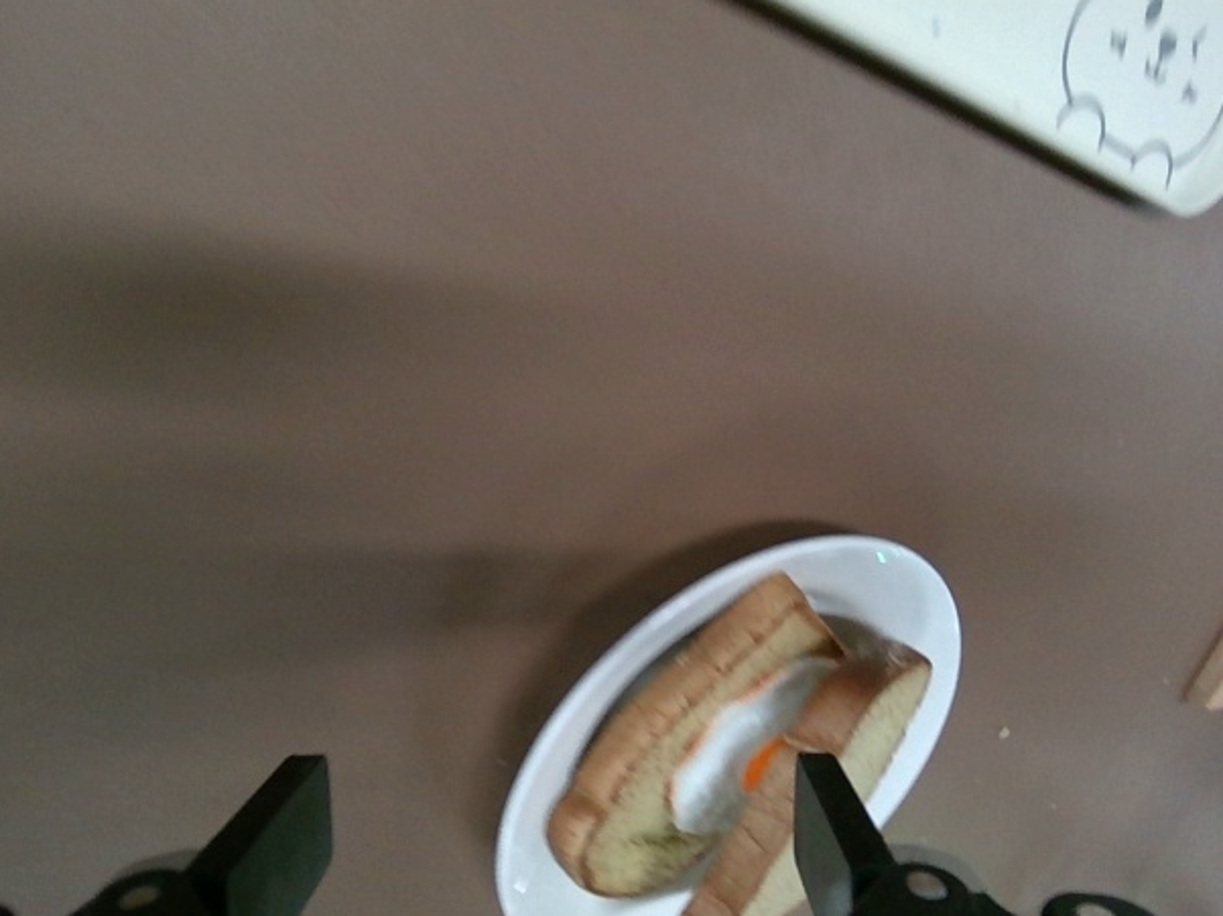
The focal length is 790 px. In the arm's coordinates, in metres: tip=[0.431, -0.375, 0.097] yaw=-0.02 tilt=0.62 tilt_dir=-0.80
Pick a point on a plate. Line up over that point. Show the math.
Plate: at (862, 579)
Where the gripper would land: (432, 533)
Offset right in the image ≈ 0.158 m
Offset up in the image ≈ -0.056 m
Image right, in the arm's axes = (cos(yaw), sin(yaw)) = (cos(-0.02), sin(-0.02)) = (1.000, -0.020)
Image up, in the arm's axes = (-sin(yaw), cos(yaw)) = (0.020, 1.000)
Move = offset right × image right + offset up × image up = 0.158 × (1.000, -0.020) + (-0.056) × (0.020, 1.000) = (0.157, -0.059) m
Target = tip + move = (0.431, -0.375) + (0.157, -0.059) = (0.588, -0.434) m
Length of the move = √(0.157² + (-0.059)²) = 0.168 m
Lined up before moving (within 0.02 m)? 0.168 ≥ 0.02, so no
